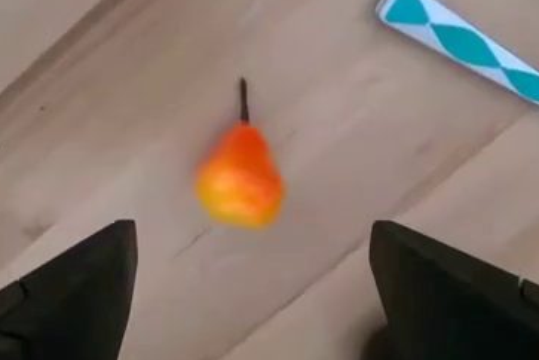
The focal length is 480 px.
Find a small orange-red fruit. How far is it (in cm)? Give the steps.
Pixel: (239, 182)
Endpoints: (196, 173), (269, 146)
Apparent size = √((269 - 196)² + (173 - 146)²) = 78 px
Actual size ≈ 2.6 cm
Depth = focal length · actual size / apparent size = 480 · 2.6 / 78 = 16.0 cm
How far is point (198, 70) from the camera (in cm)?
16.5
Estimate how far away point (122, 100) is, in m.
0.163
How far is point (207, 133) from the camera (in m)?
0.172
